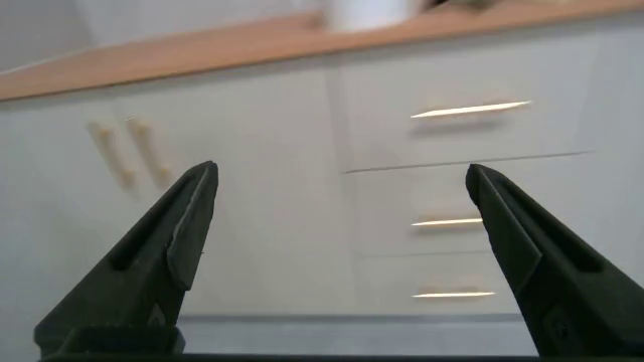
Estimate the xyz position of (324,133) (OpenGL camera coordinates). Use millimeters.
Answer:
(6, 84, -563)

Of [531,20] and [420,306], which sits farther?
[420,306]

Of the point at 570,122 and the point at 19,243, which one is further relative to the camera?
the point at 19,243

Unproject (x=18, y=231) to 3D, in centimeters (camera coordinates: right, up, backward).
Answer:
(-73.6, -12.0, -79.7)

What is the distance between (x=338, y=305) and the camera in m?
0.815

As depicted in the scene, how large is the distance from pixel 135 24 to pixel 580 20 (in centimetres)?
116.4

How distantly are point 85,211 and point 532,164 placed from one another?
2.984 ft

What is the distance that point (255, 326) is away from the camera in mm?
988

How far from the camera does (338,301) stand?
807mm

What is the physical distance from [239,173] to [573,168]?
1.915 feet

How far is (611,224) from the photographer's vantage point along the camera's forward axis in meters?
0.600

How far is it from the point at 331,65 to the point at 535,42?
0.940ft

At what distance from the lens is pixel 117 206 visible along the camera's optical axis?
0.711 meters

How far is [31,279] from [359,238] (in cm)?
83.9

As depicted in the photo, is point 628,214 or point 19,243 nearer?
point 628,214

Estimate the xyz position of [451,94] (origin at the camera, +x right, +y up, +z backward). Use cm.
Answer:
(20.1, 13.6, -50.4)

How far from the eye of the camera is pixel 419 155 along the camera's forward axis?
1.855 ft

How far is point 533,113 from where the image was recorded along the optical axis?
1.665ft

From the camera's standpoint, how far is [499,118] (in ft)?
1.696

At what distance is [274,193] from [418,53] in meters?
0.356

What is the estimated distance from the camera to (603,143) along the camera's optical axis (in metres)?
0.522
